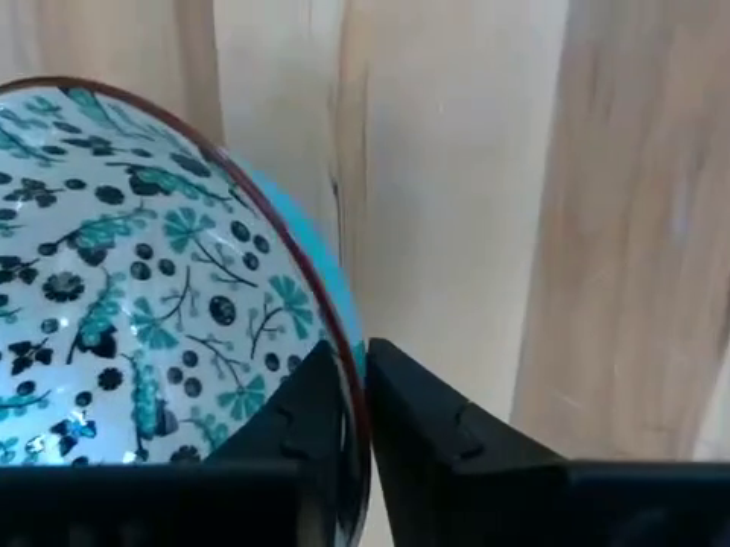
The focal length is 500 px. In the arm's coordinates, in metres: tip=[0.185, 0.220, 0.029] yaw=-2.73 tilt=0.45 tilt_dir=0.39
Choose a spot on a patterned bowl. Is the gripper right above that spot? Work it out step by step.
Patterned bowl: pixel (126, 306)
Going straight down, the gripper lands at: (401, 305)
Offset right in the image ≈ -0.076 m
Offset up in the image ≈ -0.004 m
Image right, in the arm's axes = (cos(yaw), sin(yaw)) = (cos(-2.73), sin(-2.73)) = (-0.916, -0.400)
Image up, in the arm's axes = (-sin(yaw), cos(yaw)) = (0.400, -0.916)
Move = offset right × image right + offset up × image up = -0.076 × (-0.916, -0.400) + (-0.004) × (0.400, -0.916) = (0.068, 0.034) m
Target = tip + move = (0.185, 0.220) + (0.068, 0.034) = (0.253, 0.254) m
Distance to move = √(0.068² + 0.034²) = 0.076 m
Lined up (within 0.02 m)? 0.076 ≥ 0.02, so no
